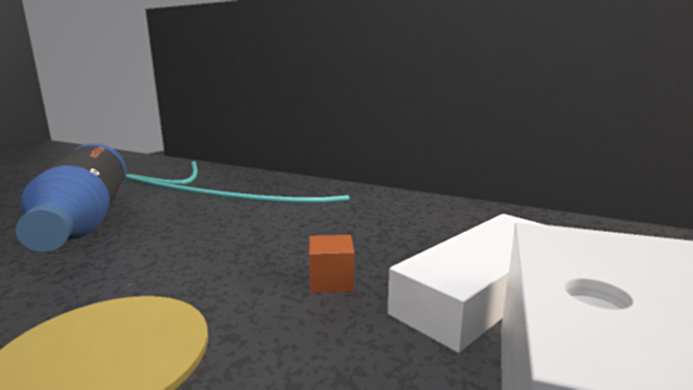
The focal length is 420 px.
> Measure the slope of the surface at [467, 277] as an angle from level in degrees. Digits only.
0
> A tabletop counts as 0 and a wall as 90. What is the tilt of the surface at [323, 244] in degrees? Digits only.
0
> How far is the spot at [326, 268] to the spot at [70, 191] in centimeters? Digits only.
21.0
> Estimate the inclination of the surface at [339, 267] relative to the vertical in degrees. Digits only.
0
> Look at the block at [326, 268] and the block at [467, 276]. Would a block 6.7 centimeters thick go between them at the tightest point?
no
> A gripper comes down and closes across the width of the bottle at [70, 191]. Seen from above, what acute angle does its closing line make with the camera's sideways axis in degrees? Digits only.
20
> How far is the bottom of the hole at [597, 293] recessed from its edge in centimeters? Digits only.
0.7
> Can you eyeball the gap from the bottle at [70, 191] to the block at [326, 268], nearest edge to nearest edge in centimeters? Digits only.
16.9
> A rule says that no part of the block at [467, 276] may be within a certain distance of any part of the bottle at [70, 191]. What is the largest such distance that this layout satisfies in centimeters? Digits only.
22.5
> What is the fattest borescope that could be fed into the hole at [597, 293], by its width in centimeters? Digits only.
2.0
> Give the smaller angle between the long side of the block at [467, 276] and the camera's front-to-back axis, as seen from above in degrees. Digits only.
47
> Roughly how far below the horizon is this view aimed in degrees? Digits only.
17
